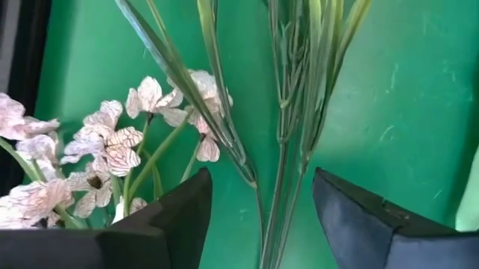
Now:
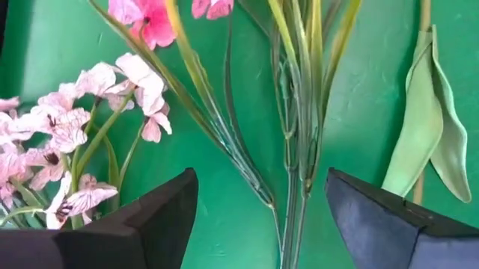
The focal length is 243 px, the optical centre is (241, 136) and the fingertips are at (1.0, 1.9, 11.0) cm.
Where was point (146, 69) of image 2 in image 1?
[203, 83]
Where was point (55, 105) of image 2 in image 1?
[101, 124]
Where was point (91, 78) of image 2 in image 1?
[140, 94]
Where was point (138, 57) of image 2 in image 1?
[202, 72]
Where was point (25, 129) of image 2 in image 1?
[75, 152]
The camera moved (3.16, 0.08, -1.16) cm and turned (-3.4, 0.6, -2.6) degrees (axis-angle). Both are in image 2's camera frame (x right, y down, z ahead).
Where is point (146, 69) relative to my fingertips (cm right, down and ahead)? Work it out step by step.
Match in image 1: (203, 83)
Lens distortion: small
Without the rotation = (203, 83) rotated by (3.4, -0.6, 2.6) degrees = (203, 66)
Parallax in x = 203 - 146 = 57 px
Pixels from centre = 203 - 241 = -38 px
Depth = (focal length × move right - pixels from centre × move ahead) / parallax = (243 × 3.16 - (-38) × (-1.16)) / 57 = (767.88 - 44.08) / 57 = 723.8 / 57 = 12.7 cm
Right of the camera = (x - centre x) × depth / focal length = (146 - 241) × 12.7 / 243 = -5.0 cm
Down from the camera = (y - centre y) × depth / focal length = (69 - 136) × 12.7 / 243 = -3.5 cm
From the fingertips = (right, down, depth) - fingertips = (-5.0, -3.5, 12.7) - (1.0, 1.9, 11.0) = (-6.0, -5.4, 1.7) cm
If I closed now, would that point be between the fingertips? no
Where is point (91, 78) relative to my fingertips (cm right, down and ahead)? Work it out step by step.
Match in image 1: (140, 94)
Lens distortion: small
Without the rotation = (140, 94) rotated by (3.4, -0.6, 2.6) degrees = (138, 74)
Parallax in x = 138 - 91 = 47 px
Pixels from centre = 138 - 241 = -103 px
Depth = (focal length × move right - pixels from centre × move ahead) / parallax = (243 × 3.16 - (-103) × (-1.16)) / 47 = (767.88 - 119.48) / 47 = 648.4 / 47 = 13.8 cm
Right of the camera = (x - centre x) × depth / focal length = (91 - 241) × 13.8 / 243 = -8.5 cm
Down from the camera = (y - centre y) × depth / focal length = (78 - 136) × 13.8 / 243 = -3.3 cm
From the fingertips = (right, down, depth) - fingertips = (-8.5, -3.3, 13.8) - (1.0, 1.9, 11.0) = (-9.5, -5.2, 2.8) cm
If I closed now, would that point be between the fingertips? no
